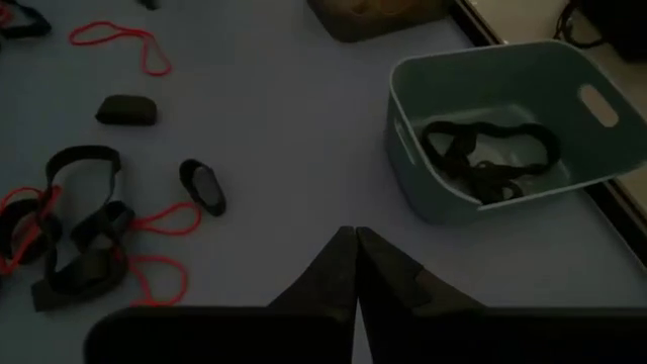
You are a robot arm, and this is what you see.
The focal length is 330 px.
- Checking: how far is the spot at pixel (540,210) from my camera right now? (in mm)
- roughly 315 mm
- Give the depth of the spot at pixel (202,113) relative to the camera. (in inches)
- roughly 13.4 in
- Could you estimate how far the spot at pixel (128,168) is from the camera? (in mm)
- roughly 304 mm
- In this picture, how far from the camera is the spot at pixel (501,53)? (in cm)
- roughly 30.9 cm
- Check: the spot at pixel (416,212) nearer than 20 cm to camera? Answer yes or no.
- no
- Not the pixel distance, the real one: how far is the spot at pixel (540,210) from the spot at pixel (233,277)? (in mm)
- roughly 291 mm
